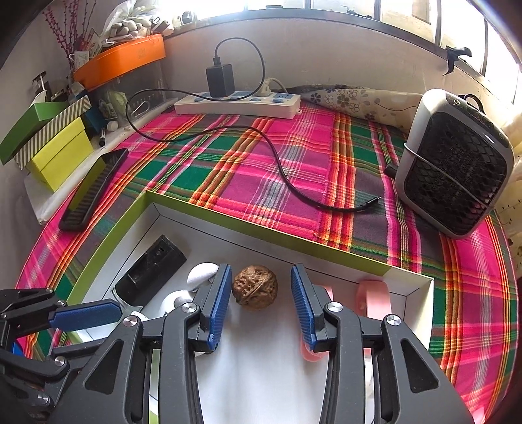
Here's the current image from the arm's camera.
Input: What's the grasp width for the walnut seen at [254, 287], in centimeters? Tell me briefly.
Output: 2.9 centimetres wide.
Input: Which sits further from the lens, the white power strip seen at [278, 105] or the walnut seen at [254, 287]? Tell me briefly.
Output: The white power strip, by depth.
